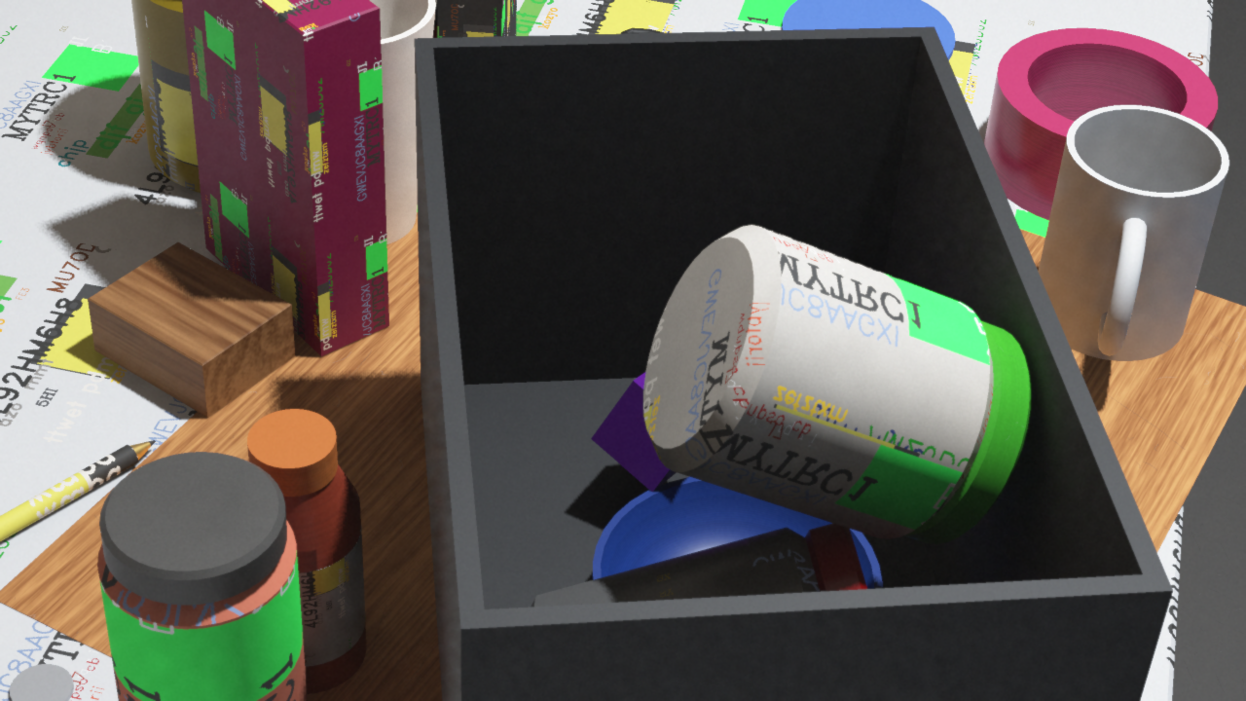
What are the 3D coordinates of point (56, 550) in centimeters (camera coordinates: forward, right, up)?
(83.8, -21.8, -7.7)

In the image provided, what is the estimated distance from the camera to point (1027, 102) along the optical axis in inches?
40.33

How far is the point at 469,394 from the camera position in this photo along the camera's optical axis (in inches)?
35.98

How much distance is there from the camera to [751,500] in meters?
0.84

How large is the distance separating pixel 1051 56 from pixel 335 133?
385 mm

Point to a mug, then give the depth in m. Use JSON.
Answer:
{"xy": [1129, 237], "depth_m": 0.895}

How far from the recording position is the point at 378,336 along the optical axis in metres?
0.94

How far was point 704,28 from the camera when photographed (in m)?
1.15

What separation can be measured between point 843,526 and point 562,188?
21.3 centimetres

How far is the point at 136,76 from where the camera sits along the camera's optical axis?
3.588 feet

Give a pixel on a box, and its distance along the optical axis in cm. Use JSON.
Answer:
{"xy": [295, 155], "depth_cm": 87.5}

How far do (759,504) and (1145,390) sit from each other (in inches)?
7.97

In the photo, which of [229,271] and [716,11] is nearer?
[229,271]

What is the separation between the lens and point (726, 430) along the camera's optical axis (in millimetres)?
662

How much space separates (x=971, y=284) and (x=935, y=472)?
0.12 m

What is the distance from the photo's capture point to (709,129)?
2.785 feet

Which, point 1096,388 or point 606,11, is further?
point 606,11

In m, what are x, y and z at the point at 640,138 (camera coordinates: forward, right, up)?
(0.848, 0.007, 0.083)

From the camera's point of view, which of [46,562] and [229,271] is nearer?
[46,562]
